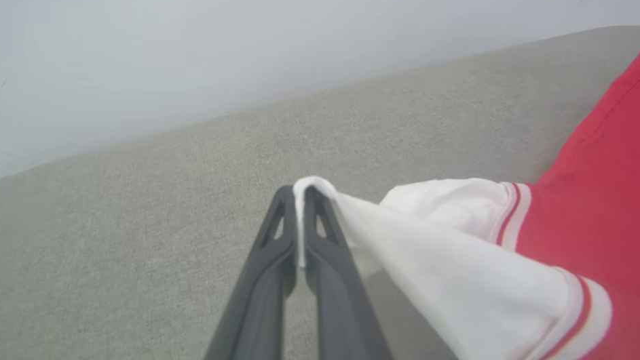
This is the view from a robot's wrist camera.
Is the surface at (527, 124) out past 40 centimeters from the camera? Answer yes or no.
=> No.
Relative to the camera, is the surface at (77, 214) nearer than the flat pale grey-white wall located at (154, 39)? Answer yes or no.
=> Yes.
